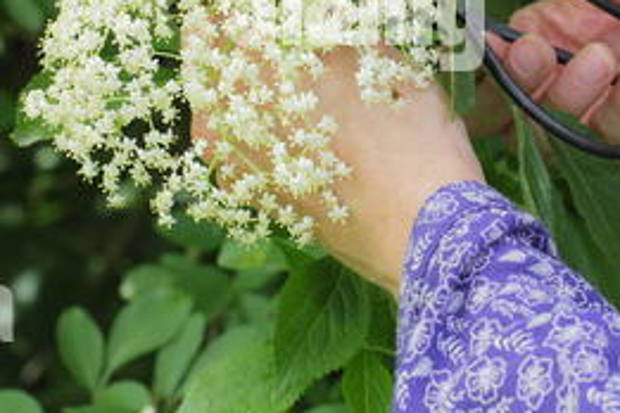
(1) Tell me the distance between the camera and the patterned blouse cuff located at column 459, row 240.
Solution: 83.6cm
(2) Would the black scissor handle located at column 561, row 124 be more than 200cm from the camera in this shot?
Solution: nope
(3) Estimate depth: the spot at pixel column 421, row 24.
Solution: 85.5cm
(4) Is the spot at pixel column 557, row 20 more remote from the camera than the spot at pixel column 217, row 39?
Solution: yep
